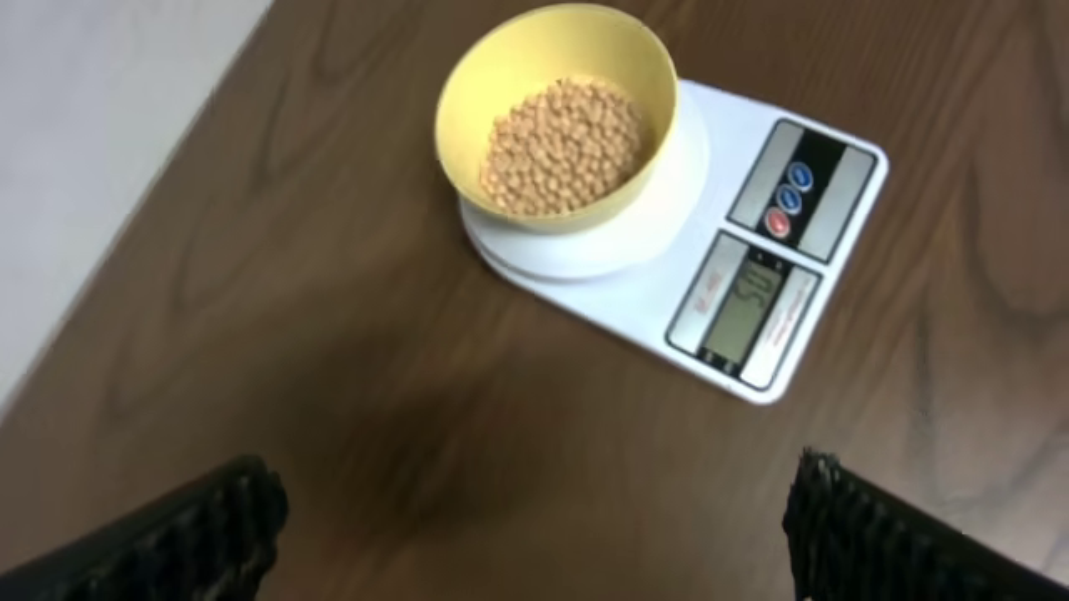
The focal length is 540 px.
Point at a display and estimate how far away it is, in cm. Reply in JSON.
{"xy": [759, 281], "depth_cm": 27.8}
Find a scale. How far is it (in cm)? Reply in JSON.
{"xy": [704, 274], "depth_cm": 28.3}
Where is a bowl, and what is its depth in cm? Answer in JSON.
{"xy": [565, 40], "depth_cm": 28.7}
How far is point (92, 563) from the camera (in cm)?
6.0
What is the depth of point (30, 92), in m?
0.36
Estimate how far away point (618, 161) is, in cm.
28.4
